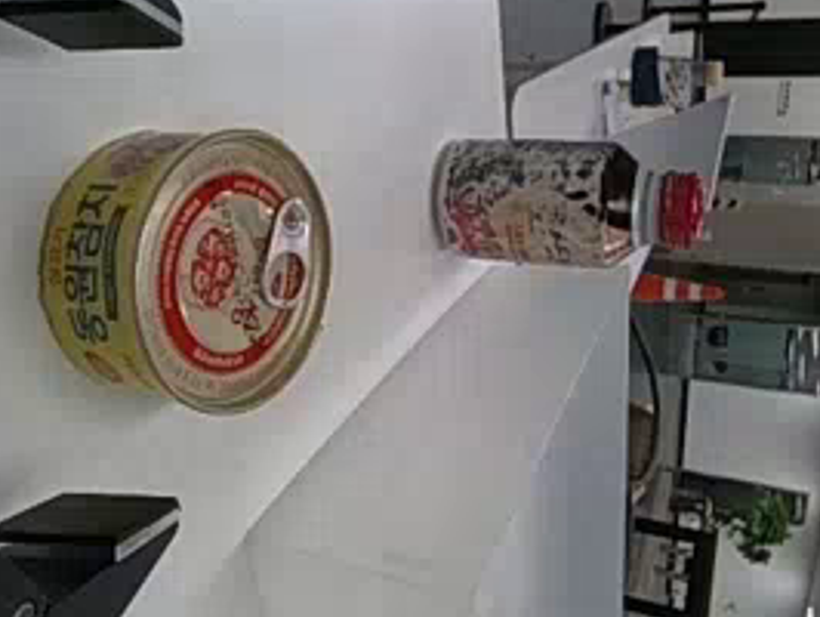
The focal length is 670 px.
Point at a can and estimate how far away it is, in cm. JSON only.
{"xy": [186, 229], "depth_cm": 16.0}
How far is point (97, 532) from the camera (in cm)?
13.2
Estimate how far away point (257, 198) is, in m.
0.183
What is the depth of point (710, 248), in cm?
836.1
